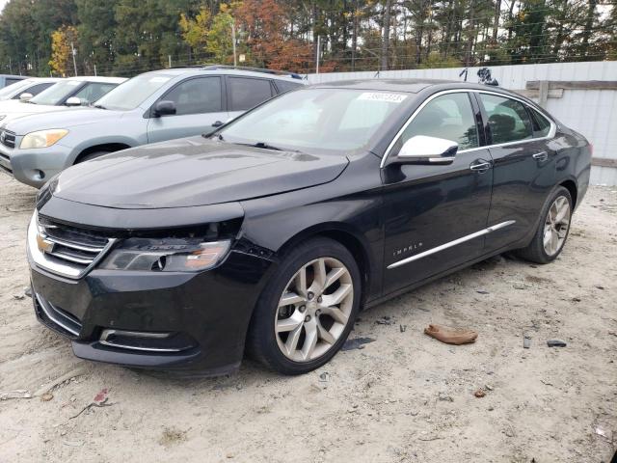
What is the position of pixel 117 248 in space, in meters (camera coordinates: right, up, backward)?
(-0.88, -0.08, -2.40)

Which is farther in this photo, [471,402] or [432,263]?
[432,263]

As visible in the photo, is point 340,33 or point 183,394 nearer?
point 183,394

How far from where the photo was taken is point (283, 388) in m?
2.80

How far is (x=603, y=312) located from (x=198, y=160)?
10.5ft

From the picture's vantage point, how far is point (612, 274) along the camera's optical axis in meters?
4.77

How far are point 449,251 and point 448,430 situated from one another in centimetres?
148

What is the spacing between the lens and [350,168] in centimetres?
300

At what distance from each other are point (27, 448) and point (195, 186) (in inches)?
54.9

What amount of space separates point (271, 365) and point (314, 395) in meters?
0.28

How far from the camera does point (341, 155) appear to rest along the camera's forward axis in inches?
123

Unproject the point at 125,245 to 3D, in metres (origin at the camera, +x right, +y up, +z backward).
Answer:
(-0.84, -0.06, -2.40)

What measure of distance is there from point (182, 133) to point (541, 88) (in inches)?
272

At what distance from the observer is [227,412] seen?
2.60 meters

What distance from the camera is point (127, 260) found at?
2.37 m

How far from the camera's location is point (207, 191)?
2.52 m

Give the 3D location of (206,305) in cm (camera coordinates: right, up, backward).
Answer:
(-47, -34, -240)

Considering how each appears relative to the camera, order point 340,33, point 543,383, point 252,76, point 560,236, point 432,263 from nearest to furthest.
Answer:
point 543,383 < point 432,263 < point 560,236 < point 252,76 < point 340,33

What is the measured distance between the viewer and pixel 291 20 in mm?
35188

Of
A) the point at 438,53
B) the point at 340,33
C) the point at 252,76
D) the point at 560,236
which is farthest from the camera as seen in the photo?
the point at 340,33

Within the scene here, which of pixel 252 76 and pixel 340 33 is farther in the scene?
pixel 340 33

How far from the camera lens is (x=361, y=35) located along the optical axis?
3272cm

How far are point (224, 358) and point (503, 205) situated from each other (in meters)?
2.63
